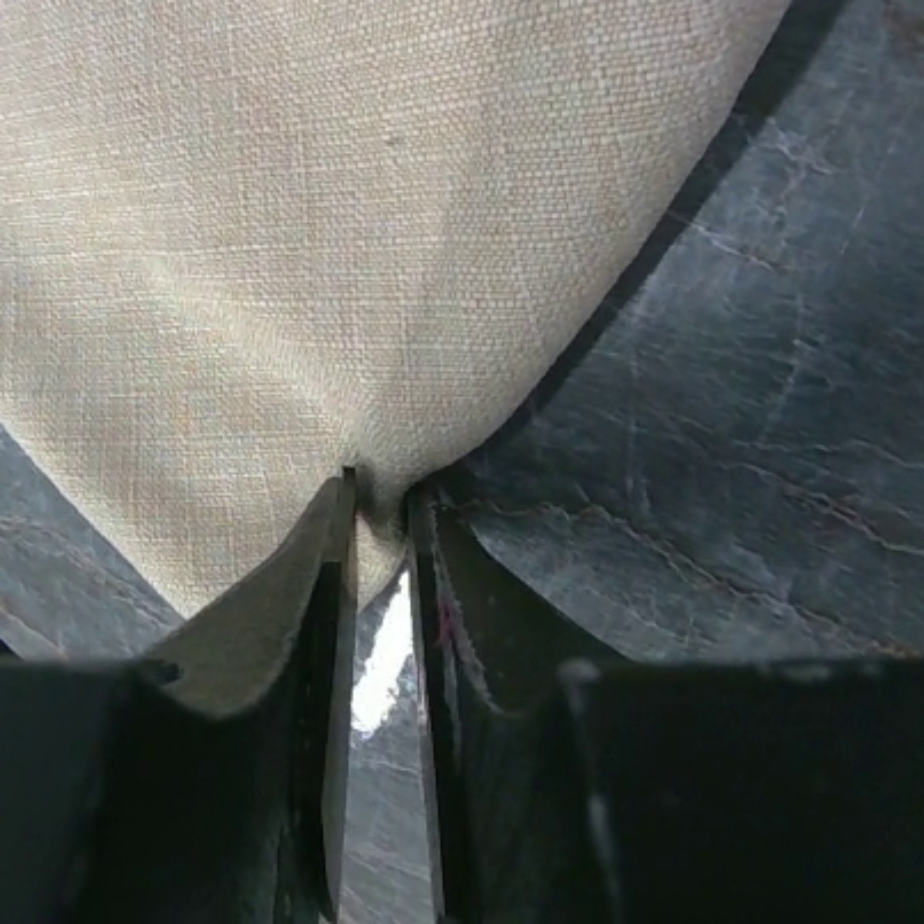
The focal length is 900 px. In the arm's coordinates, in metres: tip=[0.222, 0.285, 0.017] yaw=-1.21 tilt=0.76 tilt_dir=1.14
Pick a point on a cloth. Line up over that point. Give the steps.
Cloth: pixel (253, 145)
Where the gripper would land: (390, 496)
Gap right in the picture ≈ -0.025 m
Gap up in the picture ≈ 0.056 m
Picture right, in the arm's axes = (cos(yaw), sin(yaw)) = (cos(-1.21), sin(-1.21)) = (0.353, -0.936)
Picture up, in the arm's axes = (-sin(yaw), cos(yaw)) = (0.936, 0.353)
Move = gap right × picture right + gap up × picture up = -0.025 × (0.353, -0.936) + 0.056 × (0.936, 0.353) = (0.044, 0.043) m
Target = tip + move = (0.222, 0.285) + (0.044, 0.043) = (0.266, 0.328) m
Length of the move = √(0.044² + 0.043²) = 0.062 m
Already lined up (within 0.02 m)? 0.062 ≥ 0.02, so no
